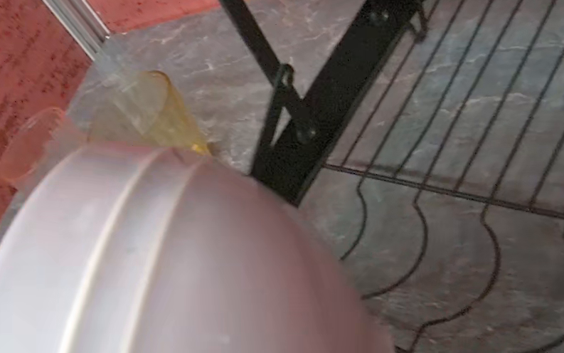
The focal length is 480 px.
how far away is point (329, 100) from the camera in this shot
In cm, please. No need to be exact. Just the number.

33

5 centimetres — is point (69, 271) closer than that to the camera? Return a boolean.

false

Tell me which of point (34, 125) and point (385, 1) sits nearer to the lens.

point (385, 1)

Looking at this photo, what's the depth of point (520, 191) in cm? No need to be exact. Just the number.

29

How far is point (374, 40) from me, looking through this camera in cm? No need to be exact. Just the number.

36

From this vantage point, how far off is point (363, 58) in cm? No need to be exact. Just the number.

35

